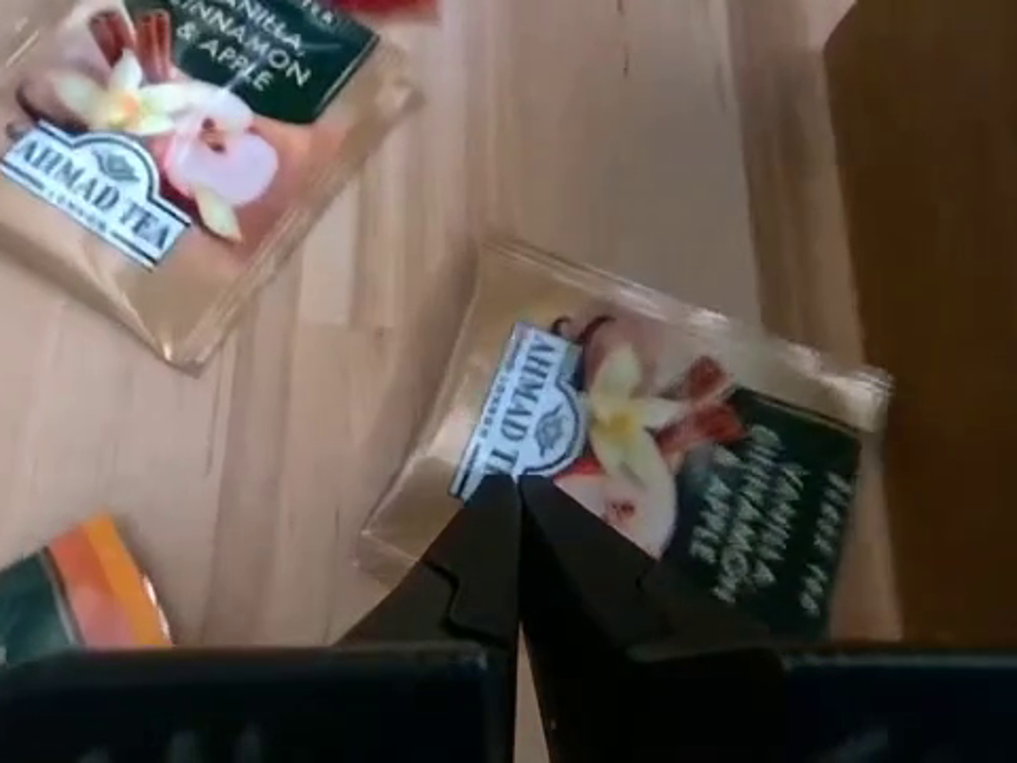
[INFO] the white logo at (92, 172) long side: 32 mm.
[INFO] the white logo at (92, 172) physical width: 17 mm.
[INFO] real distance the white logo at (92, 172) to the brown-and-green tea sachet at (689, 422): 115 mm.
